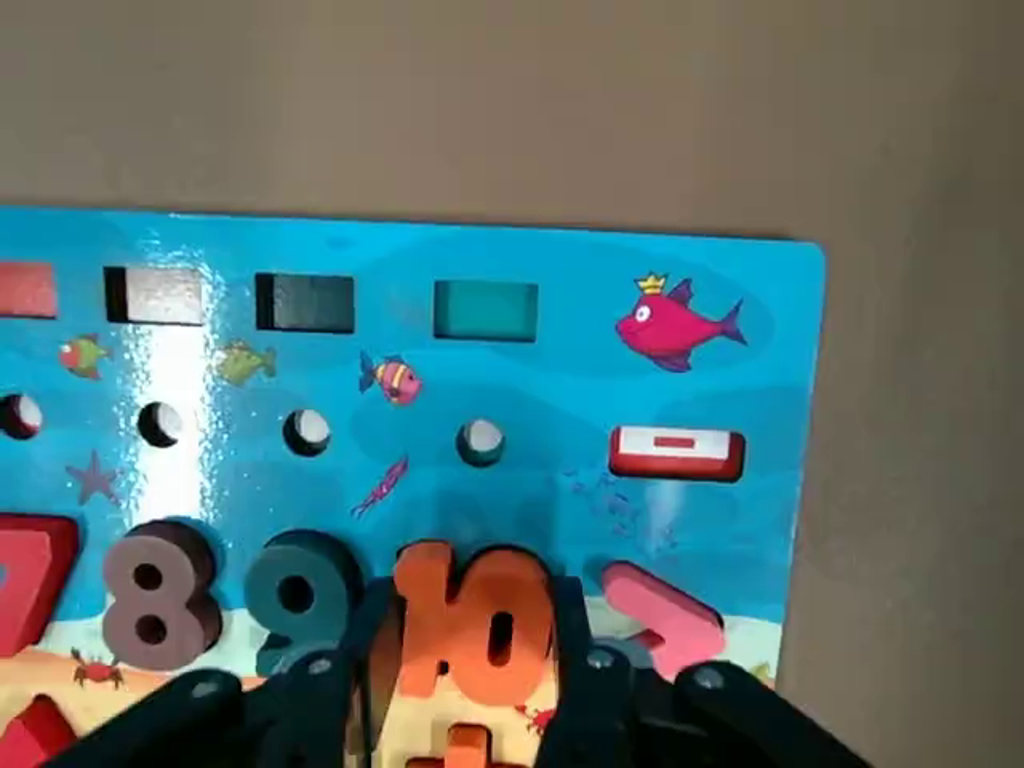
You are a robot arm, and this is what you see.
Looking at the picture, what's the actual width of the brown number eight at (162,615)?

Approx. 2.4 cm

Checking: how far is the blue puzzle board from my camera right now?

Approx. 15.7 cm

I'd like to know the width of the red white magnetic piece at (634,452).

Approx. 1.3 cm

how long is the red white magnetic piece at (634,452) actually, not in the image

Approx. 3.4 cm

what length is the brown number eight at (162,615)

Approx. 4.1 cm

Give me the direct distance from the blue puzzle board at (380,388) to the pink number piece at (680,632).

Approx. 9.9 cm

